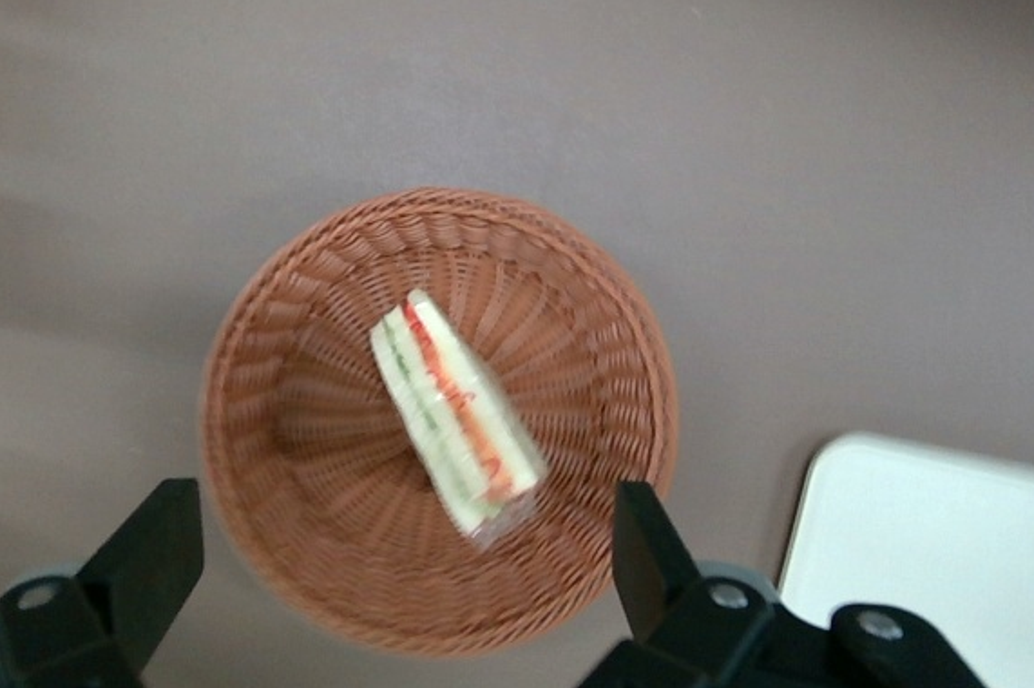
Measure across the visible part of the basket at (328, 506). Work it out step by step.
Real span ~ 28.8 cm
Opposite edges: (311, 616), (561, 221)
Span in pixels = sqrt((561 - 311)**2 + (616 - 221)**2) = 467 px
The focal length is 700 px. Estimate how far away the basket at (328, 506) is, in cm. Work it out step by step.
Depth = focal length * real span / span in pixels = 700 * 28.8 / 467 = 43.2 cm
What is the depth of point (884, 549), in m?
0.506
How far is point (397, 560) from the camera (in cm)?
47.4
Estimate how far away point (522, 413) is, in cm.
46.8
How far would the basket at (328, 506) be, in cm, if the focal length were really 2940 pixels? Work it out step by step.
Depth = focal length * real span / span in pixels = 2940 * 28.8 / 467 = 181.3 cm
